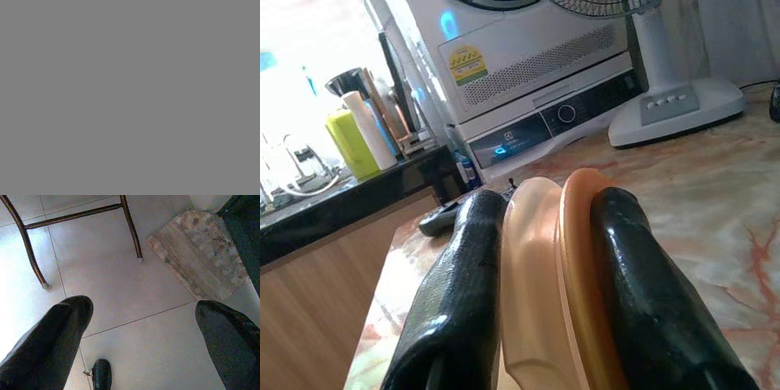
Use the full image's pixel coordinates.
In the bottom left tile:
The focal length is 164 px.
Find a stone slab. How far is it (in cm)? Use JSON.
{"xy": [199, 264], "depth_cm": 67.6}
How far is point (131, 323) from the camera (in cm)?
62.5
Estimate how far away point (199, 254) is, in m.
0.682
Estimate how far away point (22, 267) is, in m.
0.655
